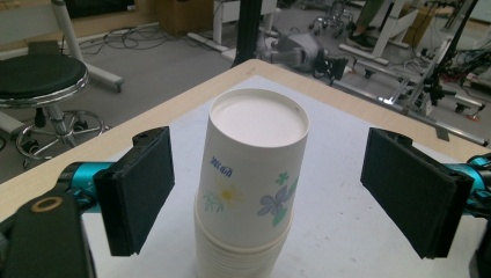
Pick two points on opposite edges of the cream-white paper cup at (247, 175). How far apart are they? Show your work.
Physical span ≈ 9.7 cm
Opposite edges: (234, 245), (265, 89)
Span in pixels = √((265 - 234)² + (245 - 89)²) = 159 px
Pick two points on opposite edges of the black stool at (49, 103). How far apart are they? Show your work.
Physical span ≈ 35.4 cm
Opposite edges: (30, 55), (65, 143)
Span in pixels = √((65 - 30)² + (143 - 55)²) = 95 px
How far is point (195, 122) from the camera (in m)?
0.408
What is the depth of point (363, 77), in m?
2.098
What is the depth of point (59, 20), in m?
1.422
